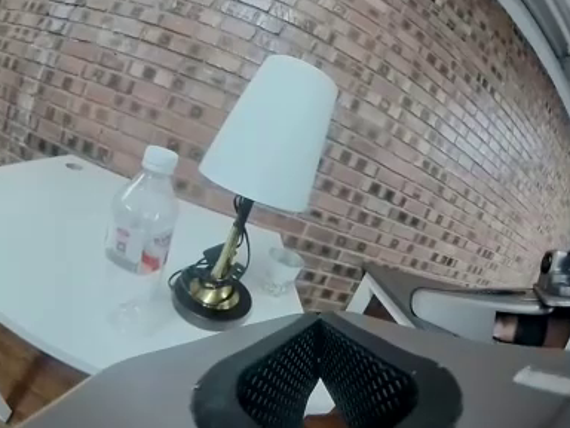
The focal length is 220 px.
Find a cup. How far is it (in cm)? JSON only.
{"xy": [282, 265], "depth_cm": 39.2}
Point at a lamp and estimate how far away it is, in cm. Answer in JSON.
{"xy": [266, 149], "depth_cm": 24.1}
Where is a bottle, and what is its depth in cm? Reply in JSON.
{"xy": [144, 214], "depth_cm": 17.8}
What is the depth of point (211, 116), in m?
0.661
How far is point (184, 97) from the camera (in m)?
0.627
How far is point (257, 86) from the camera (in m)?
0.246
